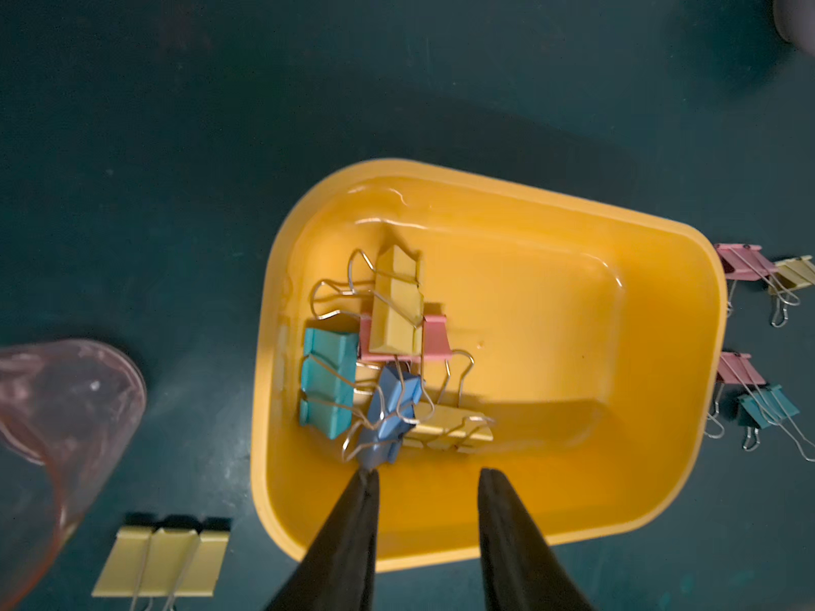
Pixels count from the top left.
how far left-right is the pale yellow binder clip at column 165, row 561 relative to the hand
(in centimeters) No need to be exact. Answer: The left/right displacement of the pale yellow binder clip at column 165, row 561 relative to the tool tip is 13 cm to the left.
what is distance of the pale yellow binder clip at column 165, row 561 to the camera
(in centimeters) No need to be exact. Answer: From the viewpoint of this photo, the pale yellow binder clip at column 165, row 561 is 17 cm away.
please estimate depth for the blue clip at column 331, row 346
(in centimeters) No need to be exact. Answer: The image puts the blue clip at column 331, row 346 at a depth of 18 cm.
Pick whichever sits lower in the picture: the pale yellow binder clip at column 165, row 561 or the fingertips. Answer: The pale yellow binder clip at column 165, row 561 is lower in the picture.
